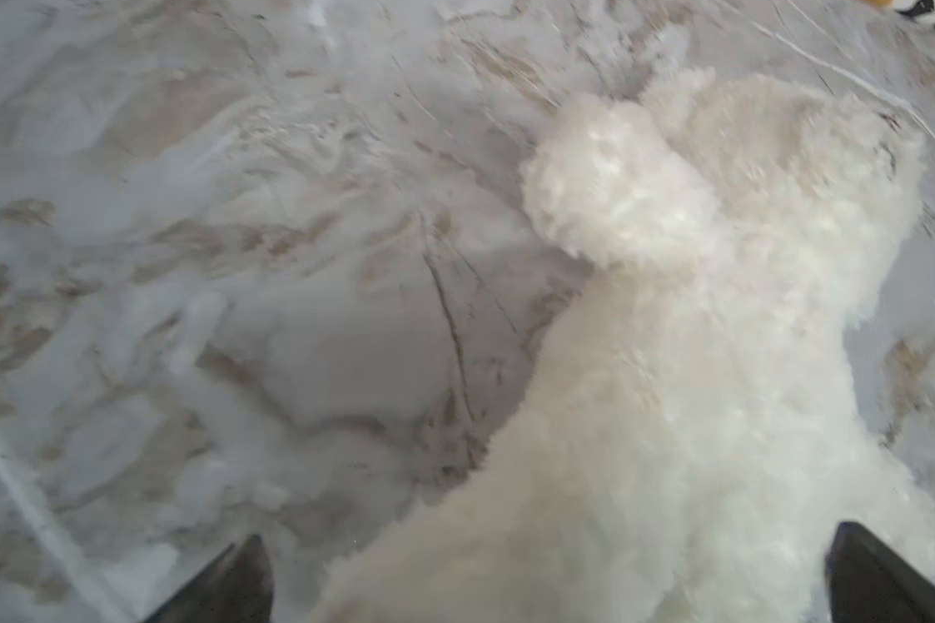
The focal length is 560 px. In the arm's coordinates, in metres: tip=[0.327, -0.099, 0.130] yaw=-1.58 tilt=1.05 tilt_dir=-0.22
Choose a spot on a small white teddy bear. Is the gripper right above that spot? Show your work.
Small white teddy bear: pixel (604, 583)
Going straight down, the gripper lands at: (488, 584)
Error right in the picture ~ 0.027 m
Error up in the picture ~ 0.000 m
Picture right, in the arm's axes = (cos(yaw), sin(yaw)) = (cos(-1.58), sin(-1.58)) = (-0.009, -1.000)
Picture up, in the arm's axes = (-sin(yaw), cos(yaw)) = (1.000, -0.009)
Move = error right * picture right + error up * picture up = 0.027 * (-0.009, -1.000) + 0.000 * (1.000, -0.009) = (0.000, -0.027) m
New position = tip + move = (0.327, -0.099) + (0.000, -0.027) = (0.327, -0.126) m
Length of the move = sqrt(0.000**2 + (-0.027)**2) = 0.027 m
Lined up (within 0.02 m)? 0.027 >= 0.02, so no
